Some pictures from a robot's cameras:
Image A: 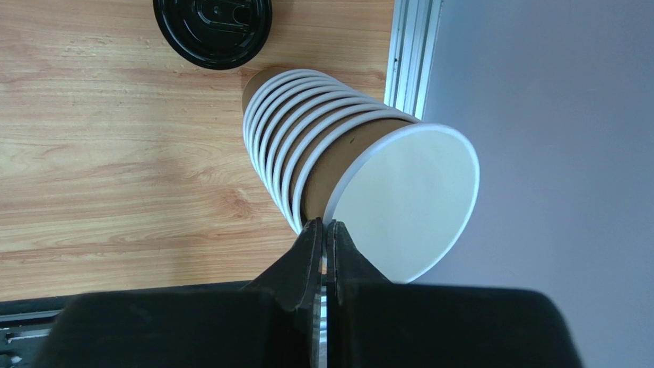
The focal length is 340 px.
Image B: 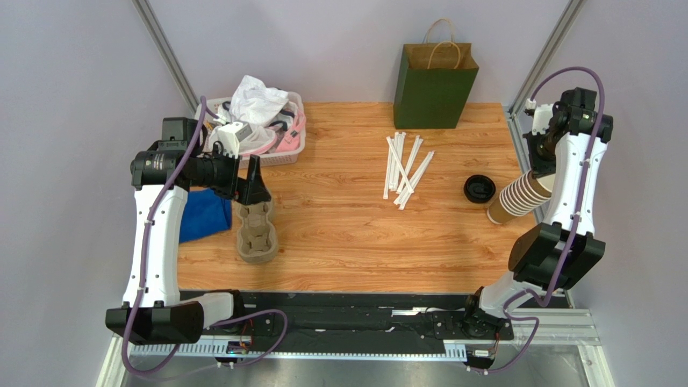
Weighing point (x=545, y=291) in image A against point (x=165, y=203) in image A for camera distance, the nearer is point (x=545, y=291) in image A.
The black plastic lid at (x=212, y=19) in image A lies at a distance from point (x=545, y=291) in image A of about 33.9 cm.
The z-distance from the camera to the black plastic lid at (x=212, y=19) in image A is 27.9 cm.
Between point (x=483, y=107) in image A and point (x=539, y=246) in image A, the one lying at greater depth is point (x=483, y=107) in image A.
